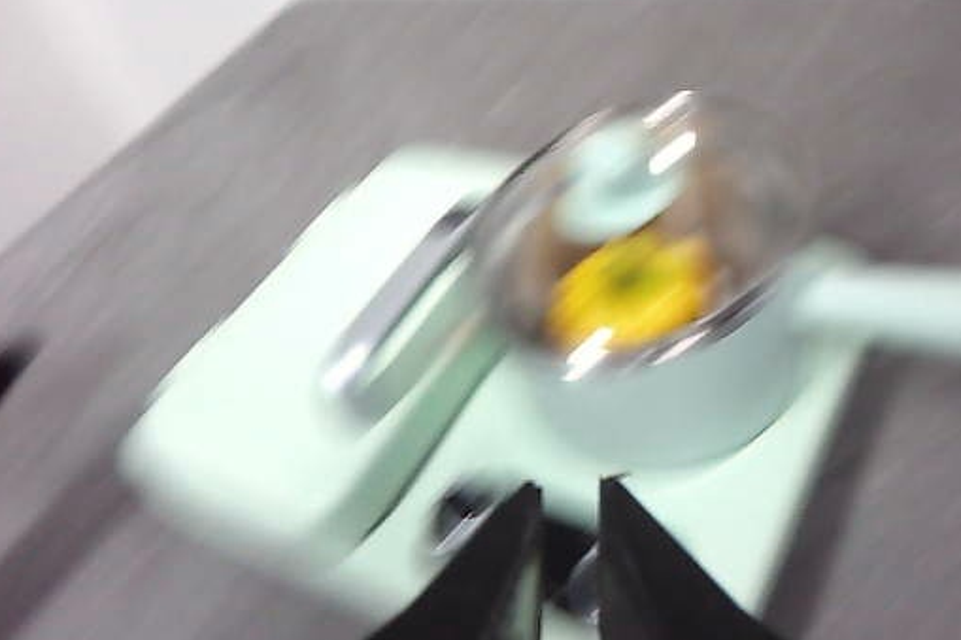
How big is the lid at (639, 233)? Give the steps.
Actual size ≈ 15.6 cm
Opposite edges: (489, 303), (797, 160)
Size in the image = √((797 - 489)² + (303 - 160)²) = 340 px
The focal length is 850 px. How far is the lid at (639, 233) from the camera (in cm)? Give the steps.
Depth = focal length × actual size / size in the image = 850 × 15.6 / 340 = 39.0 cm
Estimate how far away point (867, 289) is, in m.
0.362
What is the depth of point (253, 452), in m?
0.440
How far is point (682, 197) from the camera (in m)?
0.411
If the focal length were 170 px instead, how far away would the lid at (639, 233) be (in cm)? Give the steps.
Depth = focal length × actual size / size in the image = 170 × 15.6 / 340 = 7.8 cm
